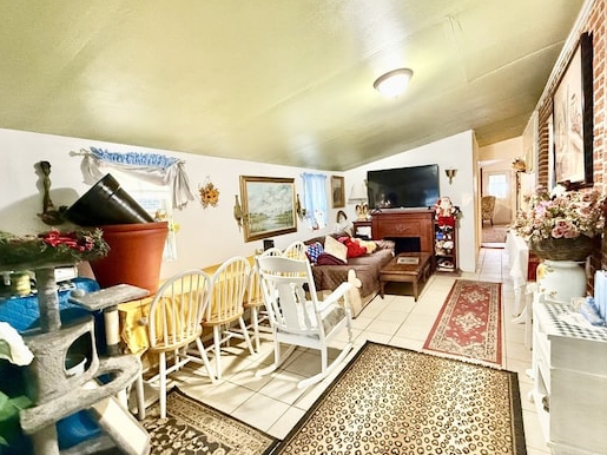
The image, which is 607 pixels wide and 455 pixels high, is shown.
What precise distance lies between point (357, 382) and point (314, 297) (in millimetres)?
702

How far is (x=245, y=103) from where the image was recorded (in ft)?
7.24

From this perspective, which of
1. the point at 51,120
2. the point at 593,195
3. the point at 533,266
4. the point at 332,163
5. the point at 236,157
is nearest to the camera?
the point at 593,195

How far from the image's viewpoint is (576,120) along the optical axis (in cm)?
186

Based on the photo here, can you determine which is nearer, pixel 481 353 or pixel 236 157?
pixel 481 353

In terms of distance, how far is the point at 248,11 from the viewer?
1327 mm

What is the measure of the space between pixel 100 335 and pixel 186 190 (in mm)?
1539

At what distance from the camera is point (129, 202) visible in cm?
210

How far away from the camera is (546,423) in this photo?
1.48 metres

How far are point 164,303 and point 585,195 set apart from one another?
2679mm

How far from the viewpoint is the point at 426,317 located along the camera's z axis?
3.05m

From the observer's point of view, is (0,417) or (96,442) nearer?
(0,417)

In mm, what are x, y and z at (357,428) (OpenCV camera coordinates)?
(326, 1161, 1658)

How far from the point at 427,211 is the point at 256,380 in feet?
12.1

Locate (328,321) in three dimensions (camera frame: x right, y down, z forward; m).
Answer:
(0.21, 0.74, 2.26)

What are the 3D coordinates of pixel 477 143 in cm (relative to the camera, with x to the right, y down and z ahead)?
(364, -176, 553)

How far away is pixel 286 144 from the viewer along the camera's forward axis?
3.41 m

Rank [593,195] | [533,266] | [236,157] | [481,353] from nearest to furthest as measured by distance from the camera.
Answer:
[593,195] < [481,353] < [533,266] < [236,157]

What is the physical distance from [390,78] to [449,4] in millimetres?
686

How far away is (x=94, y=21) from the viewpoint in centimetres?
123

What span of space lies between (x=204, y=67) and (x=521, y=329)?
3429mm

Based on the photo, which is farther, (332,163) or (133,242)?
(332,163)

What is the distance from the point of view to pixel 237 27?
1.42m
